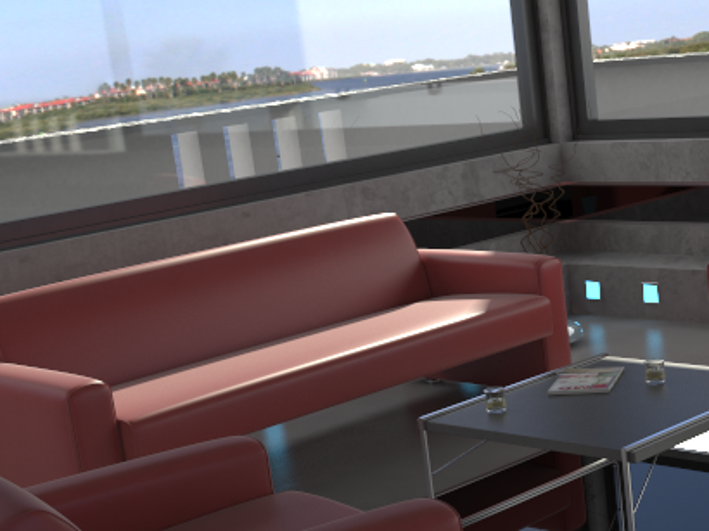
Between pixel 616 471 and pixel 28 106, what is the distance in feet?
10.6

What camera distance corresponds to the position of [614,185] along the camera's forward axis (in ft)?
30.1

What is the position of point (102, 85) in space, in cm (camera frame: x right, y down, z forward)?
(-117, -84, 757)

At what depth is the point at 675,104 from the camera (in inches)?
352

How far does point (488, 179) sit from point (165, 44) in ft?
7.15

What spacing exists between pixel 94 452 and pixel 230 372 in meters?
0.76

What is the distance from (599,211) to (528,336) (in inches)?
104

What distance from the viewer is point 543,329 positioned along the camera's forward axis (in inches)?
272

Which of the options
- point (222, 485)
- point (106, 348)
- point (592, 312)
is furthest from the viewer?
point (592, 312)

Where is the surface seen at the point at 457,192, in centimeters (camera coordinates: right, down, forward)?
(59, -42, 889)

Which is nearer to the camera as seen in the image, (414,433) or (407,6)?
(414,433)

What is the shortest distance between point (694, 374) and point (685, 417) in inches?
23.1

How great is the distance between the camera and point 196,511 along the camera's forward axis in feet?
14.2

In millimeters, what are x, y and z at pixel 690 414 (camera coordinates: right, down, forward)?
(1111, 488, 4987)

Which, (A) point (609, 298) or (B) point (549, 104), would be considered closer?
(A) point (609, 298)

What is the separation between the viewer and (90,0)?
7.52m

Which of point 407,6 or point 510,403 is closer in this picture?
point 510,403

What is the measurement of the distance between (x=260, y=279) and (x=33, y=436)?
158 cm

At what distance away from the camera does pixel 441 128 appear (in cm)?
900

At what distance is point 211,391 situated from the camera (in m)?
5.82

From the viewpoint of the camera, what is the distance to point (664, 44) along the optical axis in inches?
352

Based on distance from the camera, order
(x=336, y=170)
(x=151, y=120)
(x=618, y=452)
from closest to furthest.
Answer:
(x=618, y=452) → (x=151, y=120) → (x=336, y=170)

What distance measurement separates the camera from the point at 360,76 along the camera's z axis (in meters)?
8.60
